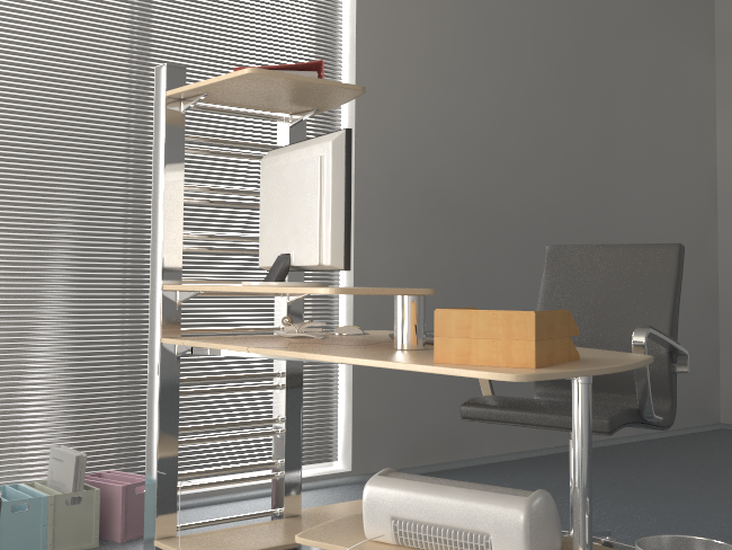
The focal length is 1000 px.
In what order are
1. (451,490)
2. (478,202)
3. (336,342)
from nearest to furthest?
(451,490) → (336,342) → (478,202)

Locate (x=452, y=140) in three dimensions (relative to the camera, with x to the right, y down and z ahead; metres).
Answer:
(0.43, -0.68, 5.02)

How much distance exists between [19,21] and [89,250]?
90 cm

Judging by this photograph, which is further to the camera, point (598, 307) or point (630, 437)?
point (630, 437)

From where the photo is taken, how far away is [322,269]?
272cm

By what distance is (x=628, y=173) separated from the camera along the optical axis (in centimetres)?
599

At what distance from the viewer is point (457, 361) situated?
2.14 meters

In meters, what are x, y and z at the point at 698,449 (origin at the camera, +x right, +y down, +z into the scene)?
(1.85, 0.97, 5.72)

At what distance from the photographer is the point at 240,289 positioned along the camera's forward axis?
2647mm

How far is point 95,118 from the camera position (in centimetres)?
384

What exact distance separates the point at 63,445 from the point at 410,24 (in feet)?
8.48

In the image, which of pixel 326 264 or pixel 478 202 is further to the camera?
pixel 478 202

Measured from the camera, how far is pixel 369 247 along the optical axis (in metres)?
4.66

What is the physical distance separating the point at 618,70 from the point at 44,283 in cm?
372

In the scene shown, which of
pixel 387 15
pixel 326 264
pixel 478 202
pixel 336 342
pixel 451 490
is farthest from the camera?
pixel 478 202

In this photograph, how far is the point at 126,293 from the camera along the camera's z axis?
3922 millimetres

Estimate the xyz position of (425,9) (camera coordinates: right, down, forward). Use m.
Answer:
(0.29, -1.31, 4.90)

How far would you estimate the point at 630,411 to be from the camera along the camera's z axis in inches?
117

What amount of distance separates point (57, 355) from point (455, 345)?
209cm

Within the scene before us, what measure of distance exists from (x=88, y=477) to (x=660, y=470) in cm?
284

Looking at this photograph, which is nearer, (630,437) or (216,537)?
(216,537)

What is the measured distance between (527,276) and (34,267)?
107 inches

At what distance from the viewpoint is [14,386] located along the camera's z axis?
3.63 m
